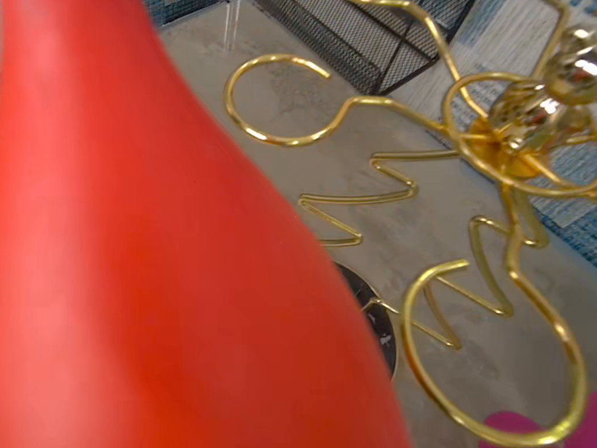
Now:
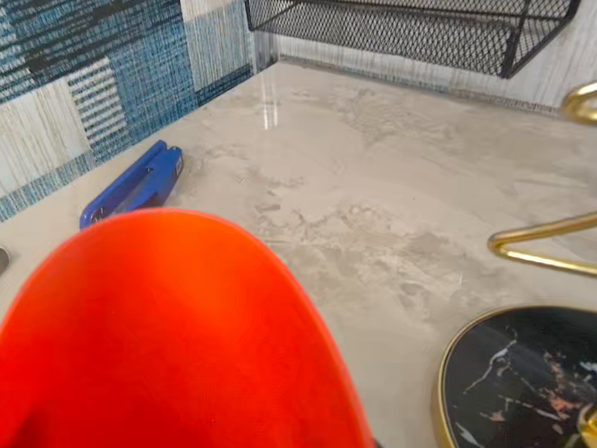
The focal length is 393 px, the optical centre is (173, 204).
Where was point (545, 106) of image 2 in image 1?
[409, 112]
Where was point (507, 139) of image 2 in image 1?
[368, 135]
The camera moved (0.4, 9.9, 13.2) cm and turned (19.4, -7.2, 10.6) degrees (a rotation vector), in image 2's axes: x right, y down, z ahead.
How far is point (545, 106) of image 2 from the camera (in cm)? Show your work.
In image 1: (409, 112)
Lens distortion: small
Corrected for the turn = (409, 112) rotated by (-19.4, 7.2, -10.6) degrees = (460, 196)
Disparity in y = 196 - 106 = 90 px
Pixels from centre = 196 - 204 = -8 px
Depth = (focal length * move down - pixels from centre * move ahead) / disparity = (393 * 9.9 - (-8) * 13.2) / 90 = (3890.7 - (-105.6)) / 90 = 3996.3 / 90 = 44.4 cm
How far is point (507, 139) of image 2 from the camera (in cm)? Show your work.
In image 1: (368, 135)
Lens distortion: small
Corrected for the turn = (368, 135) rotated by (-19.4, 7.2, -10.6) degrees = (425, 227)
Disparity in y = 227 - 139 = 88 px
Pixels from centre = 227 - 204 = 23 px
Depth = (focal length * move down - pixels from centre * move ahead) / disparity = (393 * 9.9 - 23 * 13.2) / 88 = (3890.7 - 303.6) / 88 = 3587.1 / 88 = 40.8 cm
